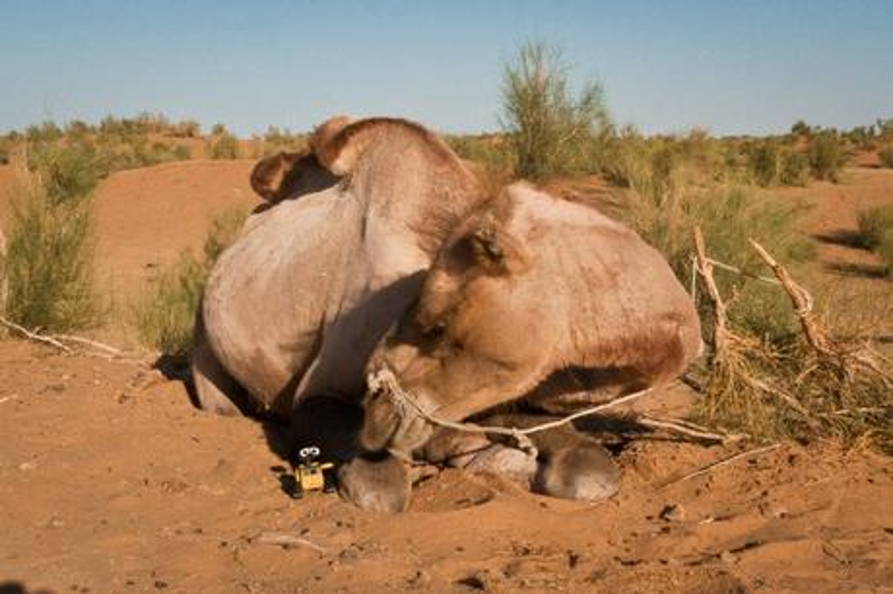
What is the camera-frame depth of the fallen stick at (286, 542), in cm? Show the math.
Edges: (255, 538), (328, 550)
Real size across the view ≈ 29.7 cm
Size in pixels = √((328 − 255)² + (550 − 538)²) = 74 px
Focal length ≈ 1100 px
Depth = focal length × real size ÷ size in pixels = 1100 × 29.7 ÷ 74 = 441.5 cm
